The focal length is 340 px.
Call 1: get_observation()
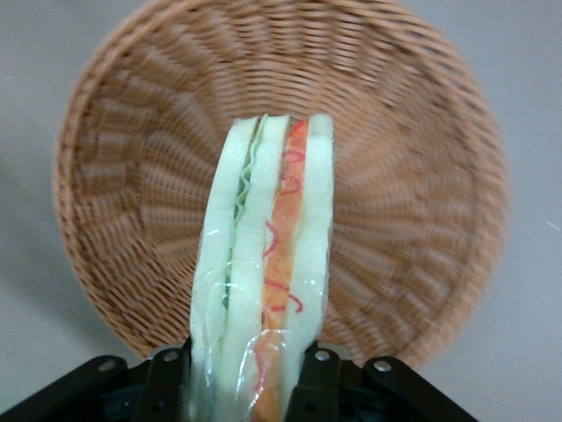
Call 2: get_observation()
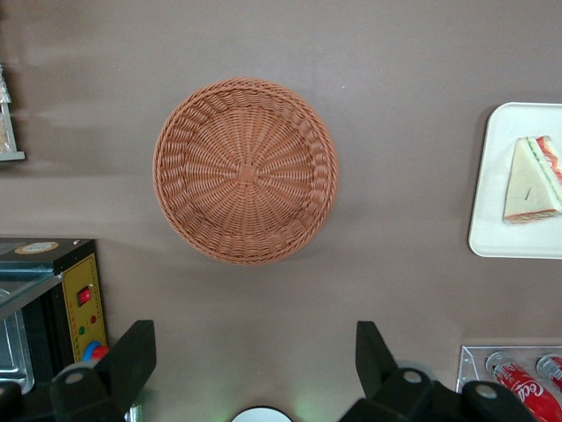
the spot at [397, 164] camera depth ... 587 mm
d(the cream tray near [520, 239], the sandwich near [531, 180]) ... 114 mm
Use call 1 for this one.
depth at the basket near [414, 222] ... 251 mm
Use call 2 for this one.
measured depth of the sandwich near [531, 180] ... 560 mm
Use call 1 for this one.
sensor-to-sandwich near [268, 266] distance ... 134 mm
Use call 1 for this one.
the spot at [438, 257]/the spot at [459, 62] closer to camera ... the spot at [459, 62]
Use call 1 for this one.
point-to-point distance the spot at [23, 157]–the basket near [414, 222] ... 319 mm
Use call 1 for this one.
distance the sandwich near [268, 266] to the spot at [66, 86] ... 240 mm
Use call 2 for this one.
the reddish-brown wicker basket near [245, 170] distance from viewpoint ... 580 mm
